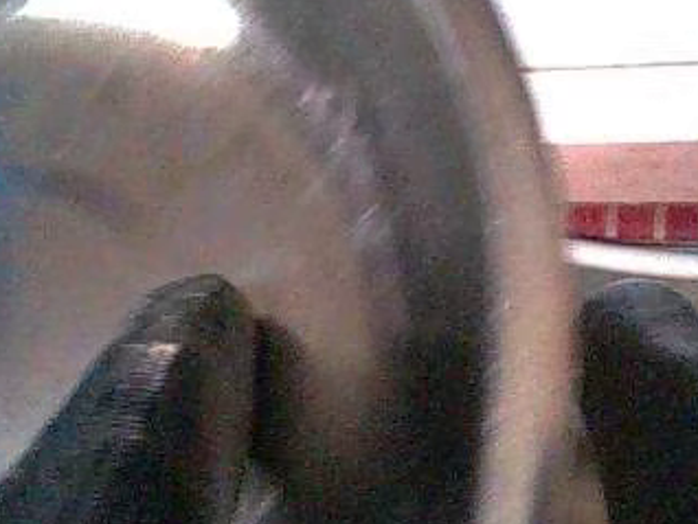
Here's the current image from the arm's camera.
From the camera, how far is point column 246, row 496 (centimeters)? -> 11.0cm
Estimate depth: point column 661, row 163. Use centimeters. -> 40.1cm
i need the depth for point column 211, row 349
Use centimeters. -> 8.7cm
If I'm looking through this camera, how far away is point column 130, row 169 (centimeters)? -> 13.6cm
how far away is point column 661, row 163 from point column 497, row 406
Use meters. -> 0.362m
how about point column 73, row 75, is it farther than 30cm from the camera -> no
